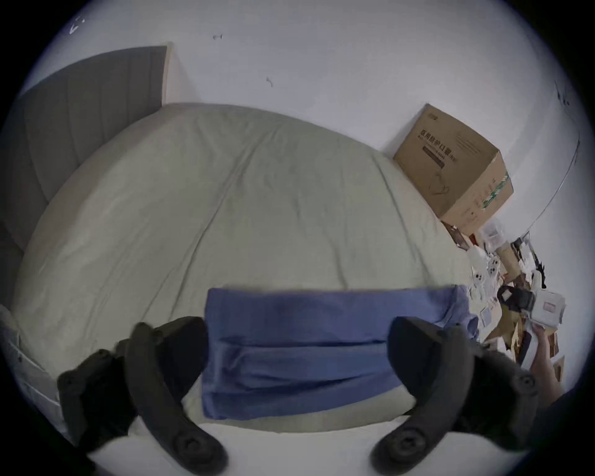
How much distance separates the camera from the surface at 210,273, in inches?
roughly 8.8 in
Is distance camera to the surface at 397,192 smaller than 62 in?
yep
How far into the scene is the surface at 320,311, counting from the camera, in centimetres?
roughly 24.3 cm
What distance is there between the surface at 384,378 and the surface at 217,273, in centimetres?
roughly 30.2 cm
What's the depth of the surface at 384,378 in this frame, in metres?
roughly 0.195 m
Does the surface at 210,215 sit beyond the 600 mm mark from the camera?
nope
